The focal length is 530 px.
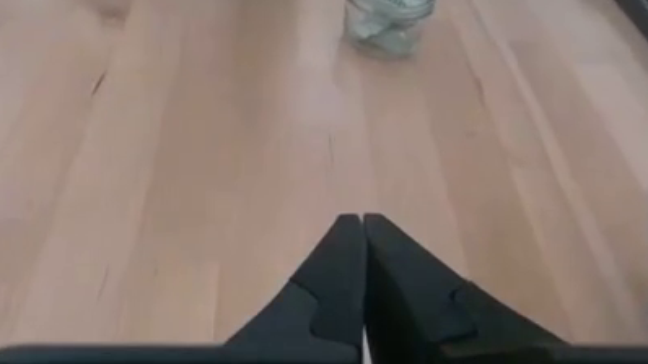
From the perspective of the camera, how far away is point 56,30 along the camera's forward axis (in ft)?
1.330

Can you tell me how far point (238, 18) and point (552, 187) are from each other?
0.282 metres

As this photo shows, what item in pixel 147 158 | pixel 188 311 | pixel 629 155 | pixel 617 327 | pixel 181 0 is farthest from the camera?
pixel 181 0

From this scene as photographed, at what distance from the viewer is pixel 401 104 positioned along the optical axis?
0.396 meters

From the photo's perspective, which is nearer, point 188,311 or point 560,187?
point 188,311

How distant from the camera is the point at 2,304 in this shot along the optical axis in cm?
25.4

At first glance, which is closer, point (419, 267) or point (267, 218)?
point (419, 267)

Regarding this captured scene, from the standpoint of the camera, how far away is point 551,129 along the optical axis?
1.308ft

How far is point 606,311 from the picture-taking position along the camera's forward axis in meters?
0.299

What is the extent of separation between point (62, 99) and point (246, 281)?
0.625 feet

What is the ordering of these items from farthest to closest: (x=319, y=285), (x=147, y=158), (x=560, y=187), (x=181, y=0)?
(x=181, y=0) > (x=560, y=187) > (x=147, y=158) > (x=319, y=285)

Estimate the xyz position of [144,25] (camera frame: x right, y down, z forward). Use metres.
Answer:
(-0.148, -0.129, 0.423)

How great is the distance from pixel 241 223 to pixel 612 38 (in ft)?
1.346

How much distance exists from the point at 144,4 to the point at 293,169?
224 mm

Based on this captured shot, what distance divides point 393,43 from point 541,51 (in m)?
0.146

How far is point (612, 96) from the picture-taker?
438mm

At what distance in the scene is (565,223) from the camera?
13.32 inches

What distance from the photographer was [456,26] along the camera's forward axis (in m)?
0.481

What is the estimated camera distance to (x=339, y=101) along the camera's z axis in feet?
1.278

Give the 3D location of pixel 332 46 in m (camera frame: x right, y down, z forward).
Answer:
(0.007, -0.113, 0.435)

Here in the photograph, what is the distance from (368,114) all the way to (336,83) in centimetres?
4.1

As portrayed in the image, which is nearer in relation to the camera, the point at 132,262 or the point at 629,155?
the point at 132,262

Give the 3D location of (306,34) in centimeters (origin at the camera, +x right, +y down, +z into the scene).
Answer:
(-1.5, -12.5, 44.3)
